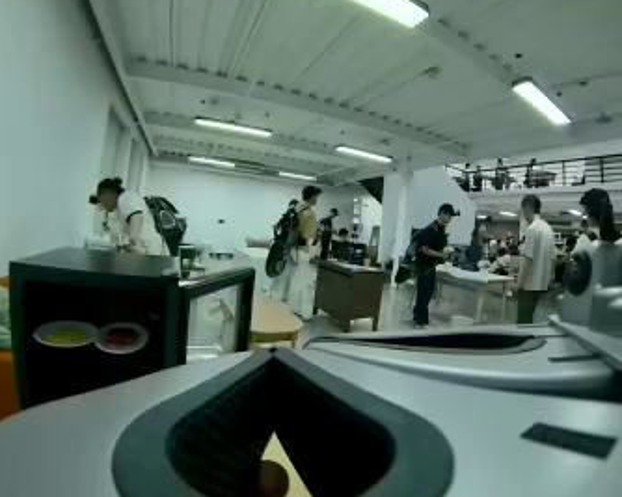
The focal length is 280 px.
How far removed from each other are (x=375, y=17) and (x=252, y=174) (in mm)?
3073

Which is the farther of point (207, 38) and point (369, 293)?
point (369, 293)

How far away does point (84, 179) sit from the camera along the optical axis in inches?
90.62

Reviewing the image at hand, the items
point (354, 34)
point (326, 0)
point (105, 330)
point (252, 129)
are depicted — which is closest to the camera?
point (105, 330)

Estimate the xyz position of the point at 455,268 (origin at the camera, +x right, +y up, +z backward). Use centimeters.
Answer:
(212.3, -32.9, -403.3)

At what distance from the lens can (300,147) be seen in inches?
177.40

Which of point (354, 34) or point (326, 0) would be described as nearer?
point (326, 0)

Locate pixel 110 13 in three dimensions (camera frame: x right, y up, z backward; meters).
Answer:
(-1.651, 1.977, -1.522)

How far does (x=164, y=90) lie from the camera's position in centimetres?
309.0

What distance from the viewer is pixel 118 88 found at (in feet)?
8.881

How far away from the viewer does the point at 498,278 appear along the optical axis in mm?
3455

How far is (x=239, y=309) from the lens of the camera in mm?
862

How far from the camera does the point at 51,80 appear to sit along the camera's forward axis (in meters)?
1.272

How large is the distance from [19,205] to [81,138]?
3.777 feet

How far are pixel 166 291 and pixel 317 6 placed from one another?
233.2 cm

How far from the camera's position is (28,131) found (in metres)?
1.183

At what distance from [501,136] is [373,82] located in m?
2.423

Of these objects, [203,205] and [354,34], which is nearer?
[354,34]

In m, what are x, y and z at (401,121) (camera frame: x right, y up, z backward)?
(1.381, 1.839, -3.888)

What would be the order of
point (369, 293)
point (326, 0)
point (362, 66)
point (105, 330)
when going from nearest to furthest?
1. point (105, 330)
2. point (326, 0)
3. point (362, 66)
4. point (369, 293)

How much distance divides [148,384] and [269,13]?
2.647m

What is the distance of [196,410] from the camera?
0.221ft

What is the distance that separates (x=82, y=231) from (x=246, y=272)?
9.090 feet
